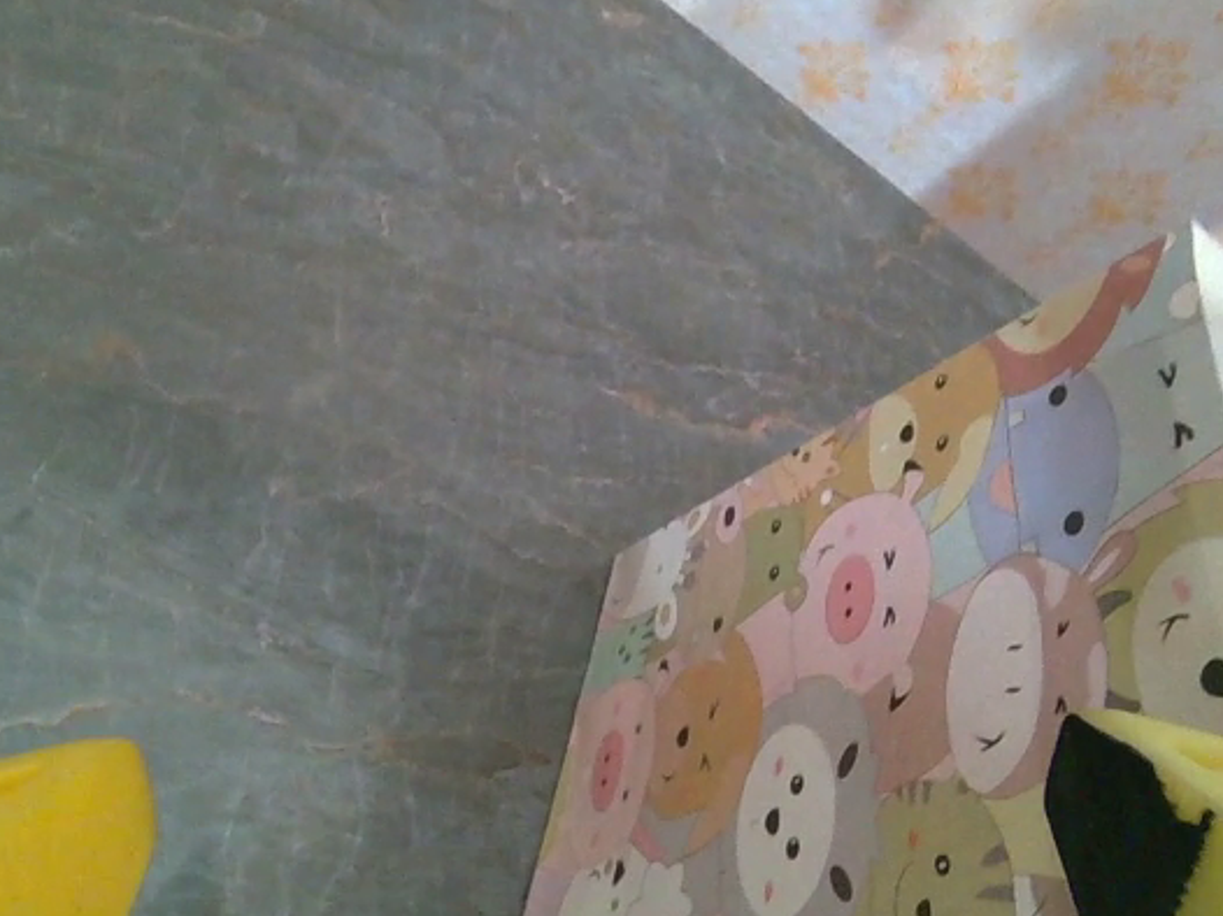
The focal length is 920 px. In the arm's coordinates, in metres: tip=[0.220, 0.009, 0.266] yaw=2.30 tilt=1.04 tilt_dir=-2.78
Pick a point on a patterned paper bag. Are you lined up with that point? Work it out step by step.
Patterned paper bag: pixel (845, 656)
Going straight down, the gripper lands at: (183, 855)
Offset right in the image: about 0.138 m
Offset up in the image: about 0.046 m
Image right, in the arm's axes = (cos(yaw), sin(yaw)) = (cos(2.30), sin(2.30)) = (-0.666, 0.746)
Image up, in the arm's axes = (-sin(yaw), cos(yaw)) = (-0.746, -0.666)
Move = offset right * image right + offset up * image up = 0.138 * (-0.666, 0.746) + 0.046 * (-0.746, -0.666) = (-0.126, 0.072) m
New position = tip + move = (0.220, 0.009) + (-0.126, 0.072) = (0.094, 0.081) m
Distance to move = sqrt((-0.126)^2 + 0.072^2) = 0.145 m
Lined up (within 0.02 m)? 0.145 >= 0.02, so no
